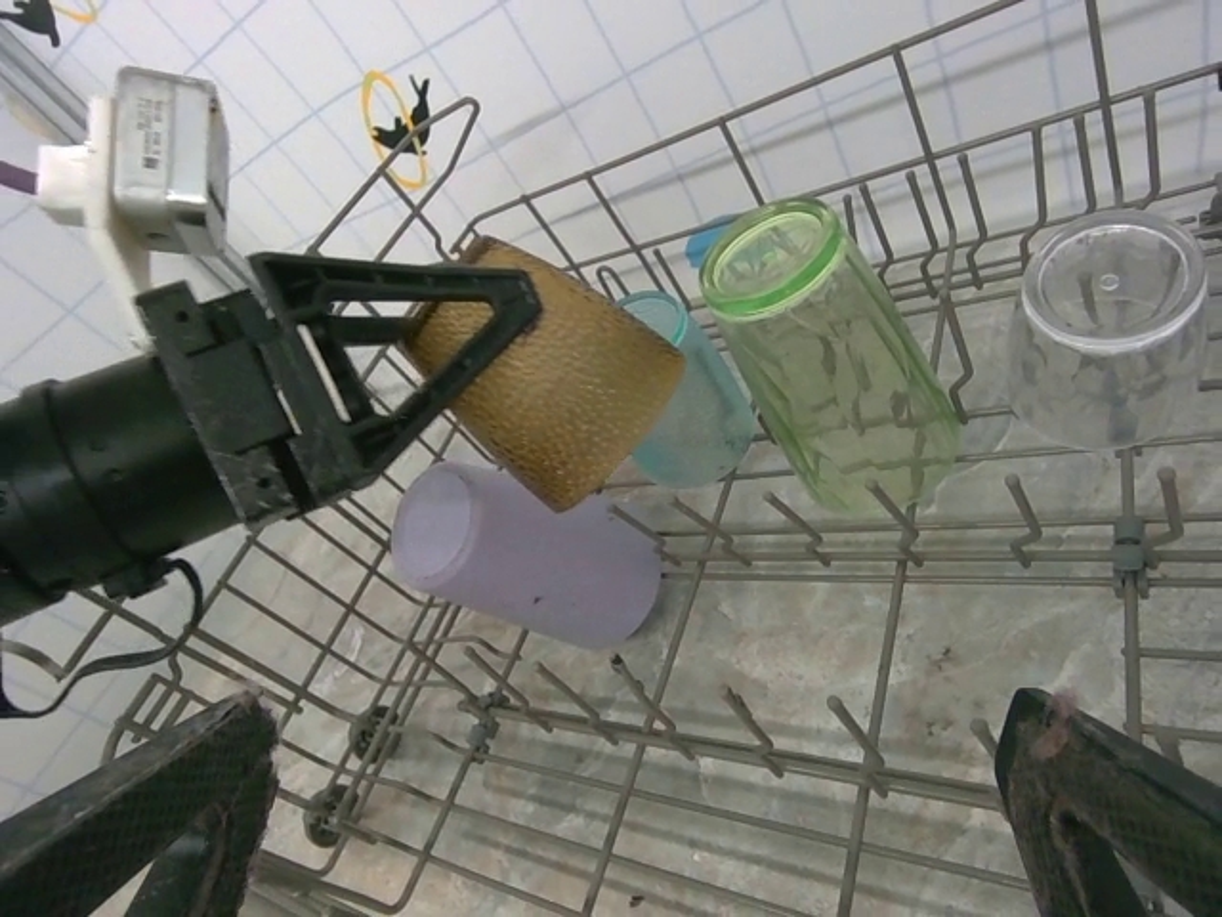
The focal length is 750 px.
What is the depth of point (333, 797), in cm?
47.0
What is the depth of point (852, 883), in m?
0.278
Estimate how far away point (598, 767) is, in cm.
40.0
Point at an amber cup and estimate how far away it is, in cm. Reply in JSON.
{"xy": [543, 390], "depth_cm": 23.6}
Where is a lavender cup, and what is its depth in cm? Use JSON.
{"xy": [526, 554], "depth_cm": 34.5}
